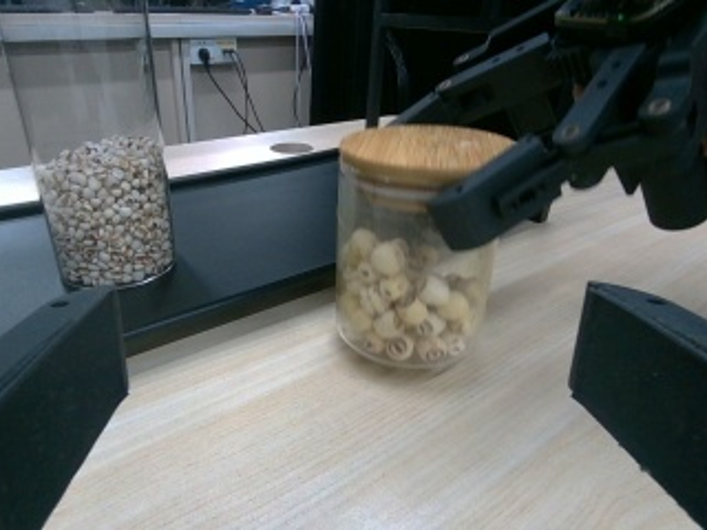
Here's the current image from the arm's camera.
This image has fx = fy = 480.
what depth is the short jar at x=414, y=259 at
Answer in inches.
7.6
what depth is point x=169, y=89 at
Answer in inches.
65.5
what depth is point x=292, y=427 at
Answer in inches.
7.6
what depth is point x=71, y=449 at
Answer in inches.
2.8
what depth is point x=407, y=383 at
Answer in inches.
8.7
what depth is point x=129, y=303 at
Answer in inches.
9.8
